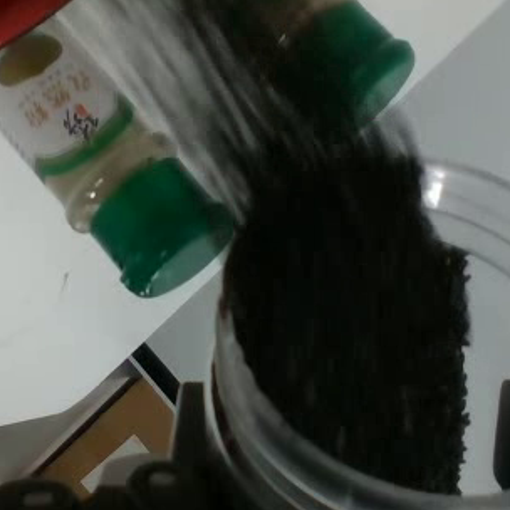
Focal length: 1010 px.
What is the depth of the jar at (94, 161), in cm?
28.4
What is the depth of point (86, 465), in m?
1.40
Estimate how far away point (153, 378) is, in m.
0.98
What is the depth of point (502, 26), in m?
0.89
